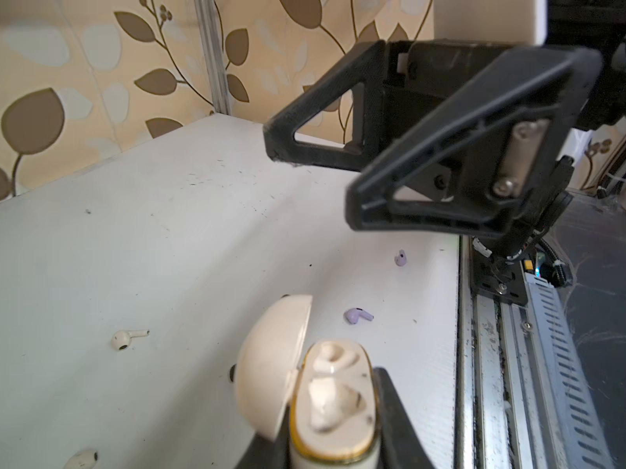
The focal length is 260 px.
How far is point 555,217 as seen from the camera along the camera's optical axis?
290mm

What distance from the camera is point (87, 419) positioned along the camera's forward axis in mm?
245

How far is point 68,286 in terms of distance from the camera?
0.35 m

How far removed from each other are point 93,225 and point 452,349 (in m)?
0.53

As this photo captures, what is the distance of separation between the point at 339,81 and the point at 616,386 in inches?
15.77

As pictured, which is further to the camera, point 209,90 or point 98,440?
point 209,90

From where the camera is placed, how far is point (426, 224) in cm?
9.3

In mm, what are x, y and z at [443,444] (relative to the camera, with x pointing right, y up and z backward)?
(116, -175, -223)

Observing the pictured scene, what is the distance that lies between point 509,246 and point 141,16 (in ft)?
2.71

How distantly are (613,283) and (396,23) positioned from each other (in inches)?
23.58

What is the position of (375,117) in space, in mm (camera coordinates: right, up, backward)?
(36, 63, -148)

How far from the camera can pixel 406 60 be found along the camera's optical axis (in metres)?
0.14

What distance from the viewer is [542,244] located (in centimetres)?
39.4

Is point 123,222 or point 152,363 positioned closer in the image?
point 152,363

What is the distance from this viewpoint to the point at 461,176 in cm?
10.7

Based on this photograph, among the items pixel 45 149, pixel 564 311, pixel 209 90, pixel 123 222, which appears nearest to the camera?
pixel 564 311

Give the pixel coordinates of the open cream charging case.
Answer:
[334, 405]

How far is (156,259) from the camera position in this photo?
381mm
